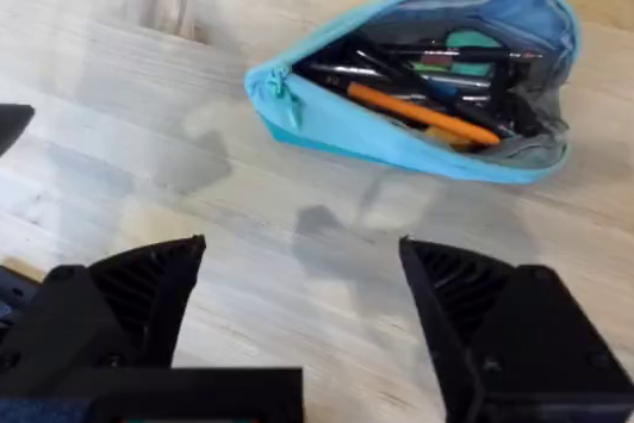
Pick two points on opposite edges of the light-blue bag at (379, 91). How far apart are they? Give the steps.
Real size ≈ 22.2 cm
Endpoints: (247, 91), (558, 91)
Size in the image = 558 - 247 = 311 px
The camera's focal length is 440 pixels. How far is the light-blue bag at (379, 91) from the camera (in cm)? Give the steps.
Depth = focal length * real size / size in the image = 440 * 22.2 / 311 = 31.4 cm
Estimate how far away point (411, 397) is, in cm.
38.5
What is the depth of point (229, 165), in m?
0.408
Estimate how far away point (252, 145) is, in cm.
40.0
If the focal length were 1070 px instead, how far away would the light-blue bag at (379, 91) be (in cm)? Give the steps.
Depth = focal length * real size / size in the image = 1070 * 22.2 / 311 = 76.4 cm
